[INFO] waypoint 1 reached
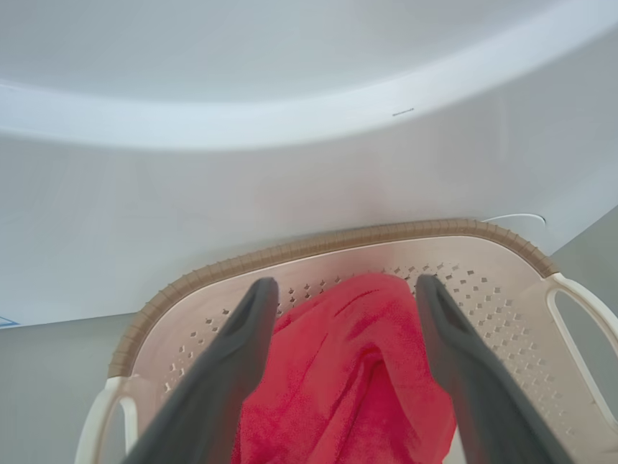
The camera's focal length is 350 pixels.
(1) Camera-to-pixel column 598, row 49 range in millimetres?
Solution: Roughly 162 mm.
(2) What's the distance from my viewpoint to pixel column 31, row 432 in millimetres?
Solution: Roughly 319 mm.
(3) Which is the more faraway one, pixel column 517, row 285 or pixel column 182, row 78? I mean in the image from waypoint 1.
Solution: Pixel column 517, row 285.
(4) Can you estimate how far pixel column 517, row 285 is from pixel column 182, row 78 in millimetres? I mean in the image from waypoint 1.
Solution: Roughly 287 mm.
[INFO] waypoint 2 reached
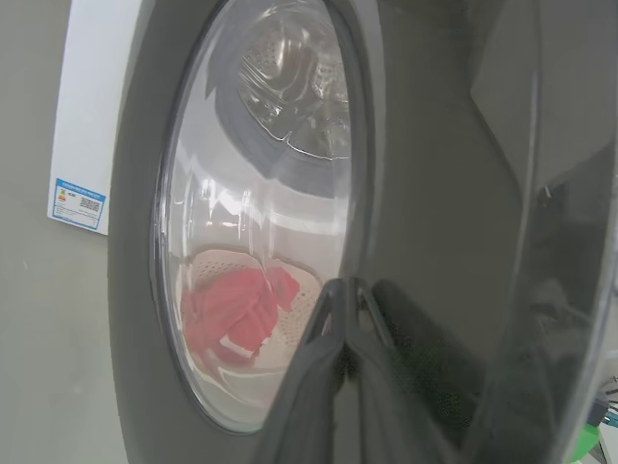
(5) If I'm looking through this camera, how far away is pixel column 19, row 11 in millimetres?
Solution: Roughly 807 mm.
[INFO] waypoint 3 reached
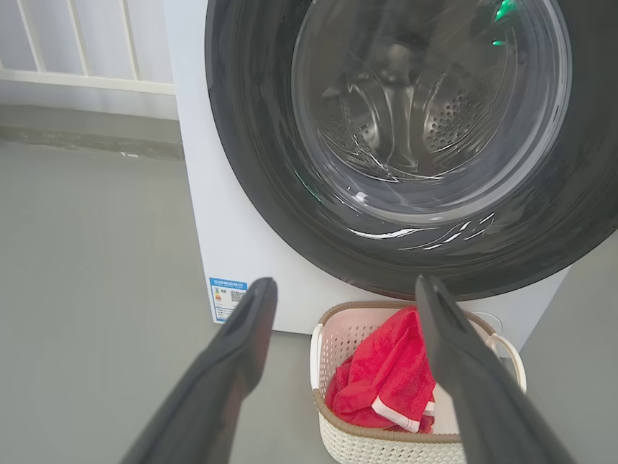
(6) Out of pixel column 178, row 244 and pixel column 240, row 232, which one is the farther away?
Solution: Pixel column 178, row 244.
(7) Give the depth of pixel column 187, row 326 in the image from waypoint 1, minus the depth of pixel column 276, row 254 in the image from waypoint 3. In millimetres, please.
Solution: -336 mm.
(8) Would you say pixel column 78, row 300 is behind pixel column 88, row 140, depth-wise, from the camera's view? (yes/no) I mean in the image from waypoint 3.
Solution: No.
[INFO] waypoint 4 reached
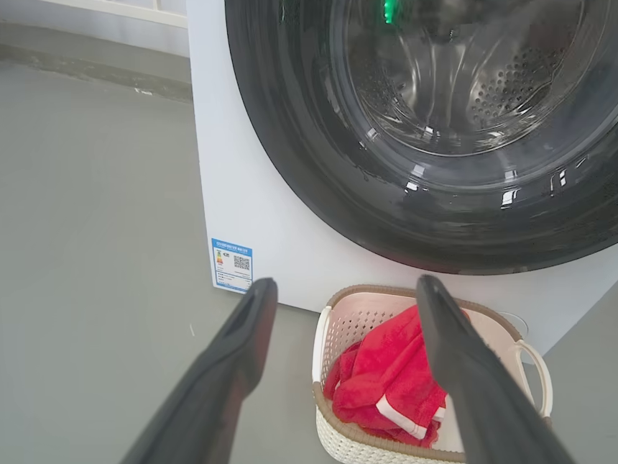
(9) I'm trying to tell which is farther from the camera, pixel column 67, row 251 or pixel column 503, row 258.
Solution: Pixel column 67, row 251.
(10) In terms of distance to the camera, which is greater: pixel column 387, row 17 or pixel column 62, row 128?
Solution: Pixel column 62, row 128.
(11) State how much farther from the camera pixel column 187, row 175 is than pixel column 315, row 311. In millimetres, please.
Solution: Roughly 248 mm.
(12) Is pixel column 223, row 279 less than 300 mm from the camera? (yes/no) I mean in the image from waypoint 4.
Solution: No.
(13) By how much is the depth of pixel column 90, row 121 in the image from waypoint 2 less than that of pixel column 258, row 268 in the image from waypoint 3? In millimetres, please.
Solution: 122 mm.
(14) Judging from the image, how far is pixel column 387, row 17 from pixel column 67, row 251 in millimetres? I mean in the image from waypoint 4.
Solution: Roughly 632 mm.
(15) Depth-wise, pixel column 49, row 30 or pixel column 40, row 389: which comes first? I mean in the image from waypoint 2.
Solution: Pixel column 40, row 389.
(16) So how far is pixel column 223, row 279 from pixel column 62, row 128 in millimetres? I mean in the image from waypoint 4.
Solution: Roughly 641 mm.
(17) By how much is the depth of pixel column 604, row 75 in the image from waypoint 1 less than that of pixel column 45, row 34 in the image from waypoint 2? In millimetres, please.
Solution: 652 mm.
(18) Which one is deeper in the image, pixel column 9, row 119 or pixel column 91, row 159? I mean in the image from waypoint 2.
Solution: Pixel column 9, row 119.
